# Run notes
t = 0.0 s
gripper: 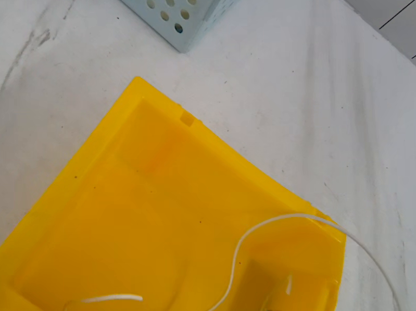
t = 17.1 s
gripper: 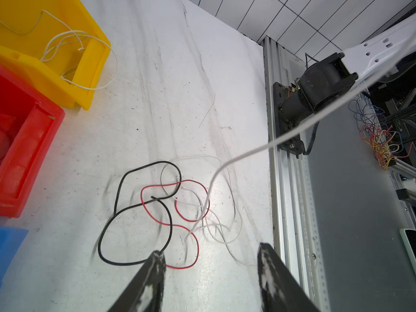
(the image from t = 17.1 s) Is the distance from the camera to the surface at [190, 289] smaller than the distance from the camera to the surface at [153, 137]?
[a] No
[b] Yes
b
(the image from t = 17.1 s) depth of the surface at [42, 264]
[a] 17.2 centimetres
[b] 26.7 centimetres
a
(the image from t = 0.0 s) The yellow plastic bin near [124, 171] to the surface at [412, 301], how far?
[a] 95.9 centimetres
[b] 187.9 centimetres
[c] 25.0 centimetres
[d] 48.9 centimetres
c
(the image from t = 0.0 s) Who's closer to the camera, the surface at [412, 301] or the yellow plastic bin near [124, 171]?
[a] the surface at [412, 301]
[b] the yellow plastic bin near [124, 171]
b
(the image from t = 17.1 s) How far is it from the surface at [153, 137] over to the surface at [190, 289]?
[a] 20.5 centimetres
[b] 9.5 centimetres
a
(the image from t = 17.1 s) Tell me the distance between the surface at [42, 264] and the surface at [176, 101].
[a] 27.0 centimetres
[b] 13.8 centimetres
a
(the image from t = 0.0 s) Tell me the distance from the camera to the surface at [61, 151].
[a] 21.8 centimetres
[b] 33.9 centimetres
a
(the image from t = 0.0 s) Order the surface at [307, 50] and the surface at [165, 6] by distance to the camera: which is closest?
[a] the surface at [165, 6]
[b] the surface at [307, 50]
a
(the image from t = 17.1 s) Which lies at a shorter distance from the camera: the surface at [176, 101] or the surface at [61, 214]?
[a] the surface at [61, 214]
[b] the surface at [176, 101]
a
